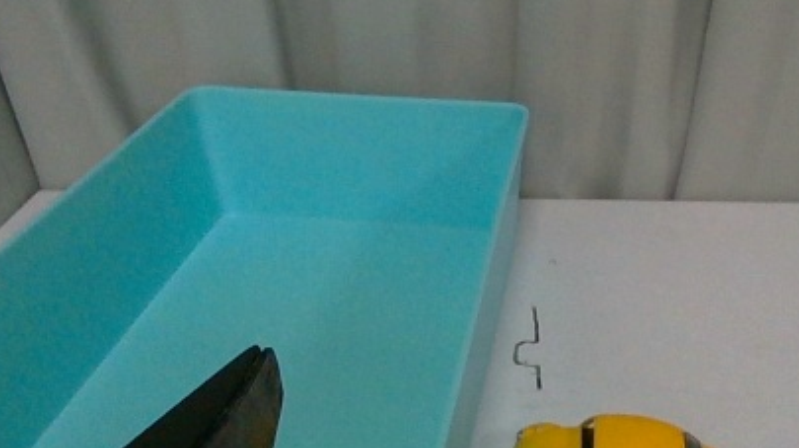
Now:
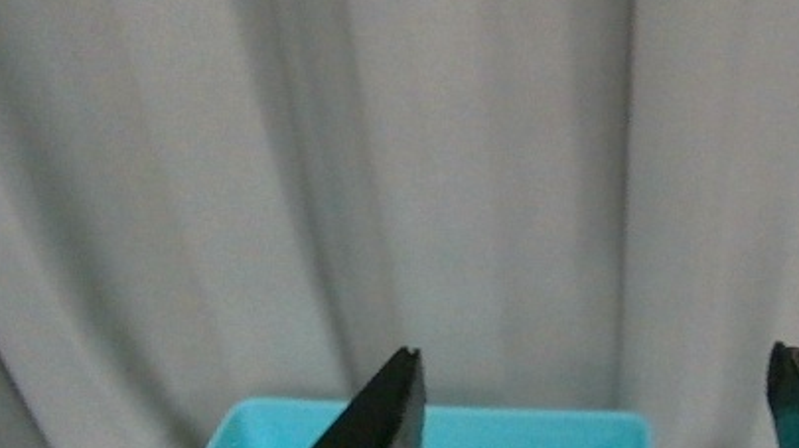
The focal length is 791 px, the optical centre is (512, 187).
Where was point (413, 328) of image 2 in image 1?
[345, 29]
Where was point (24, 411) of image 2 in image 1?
[8, 103]
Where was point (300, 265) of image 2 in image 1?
out of view
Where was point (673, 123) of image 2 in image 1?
out of view
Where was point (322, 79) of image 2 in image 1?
out of view
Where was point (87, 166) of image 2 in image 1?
out of view
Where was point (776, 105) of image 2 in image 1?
out of view
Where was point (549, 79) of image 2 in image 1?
out of view
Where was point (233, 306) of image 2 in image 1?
out of view
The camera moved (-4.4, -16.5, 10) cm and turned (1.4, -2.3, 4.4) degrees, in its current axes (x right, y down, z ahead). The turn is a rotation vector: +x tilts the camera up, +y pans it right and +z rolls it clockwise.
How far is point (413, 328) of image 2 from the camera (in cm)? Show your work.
In image 1: (345, 29)
Lens distortion: small
Corrected for the turn = (345, 29) rotated by (-1.4, 2.3, -4.4) degrees = (368, 62)
Parallax in y = 62 - 328 = -266 px
Pixels from centre = 62 - 187 = -125 px
Depth = (focal length * move down - pixels from centre * move ahead) / parallax = (791 * (-16.5) - (-125) * 10) / (-266) = (-13051.5 - (-1250)) / (-266) = -11801.5 / (-266) = 44.4 cm
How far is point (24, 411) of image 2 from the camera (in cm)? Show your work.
In image 1: (8, 103)
Lens distortion: small
Corrected for the turn = (8, 103) rotated by (-1.4, 2.3, -4.4) degrees = (48, 161)
Parallax in y = 161 - 411 = -250 px
Pixels from centre = 161 - 187 = -26 px
Depth = (focal length * move down - pixels from centre * move ahead) / parallax = (791 * (-16.5) - (-26) * 10) / (-250) = (-13051.5 - (-260)) / (-250) = -12791.5 / (-250) = 51.2 cm
